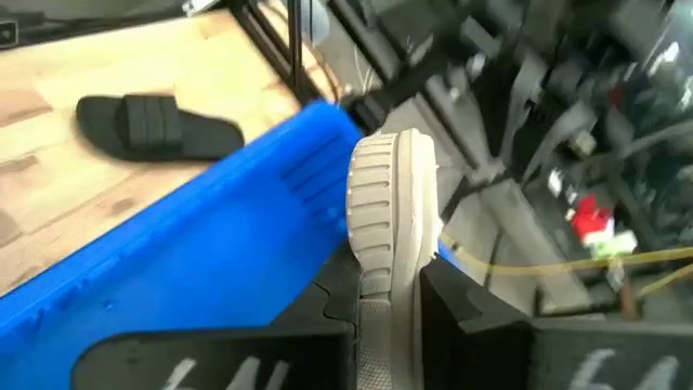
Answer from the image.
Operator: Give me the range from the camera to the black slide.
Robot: about 0.49 m
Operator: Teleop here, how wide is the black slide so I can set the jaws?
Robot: about 0.10 m
